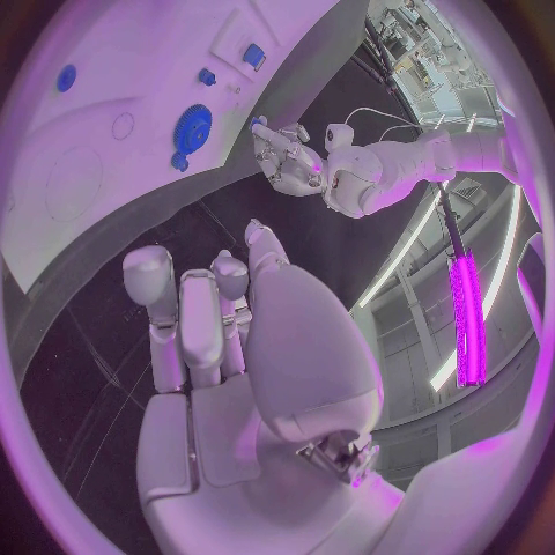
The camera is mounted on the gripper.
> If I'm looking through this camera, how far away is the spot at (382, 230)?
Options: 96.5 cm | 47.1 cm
96.5 cm
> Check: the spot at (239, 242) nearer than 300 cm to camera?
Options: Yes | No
Yes
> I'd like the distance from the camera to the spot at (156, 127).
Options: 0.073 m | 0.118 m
0.118 m
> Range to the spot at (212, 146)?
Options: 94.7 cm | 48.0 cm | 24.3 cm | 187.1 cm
24.3 cm
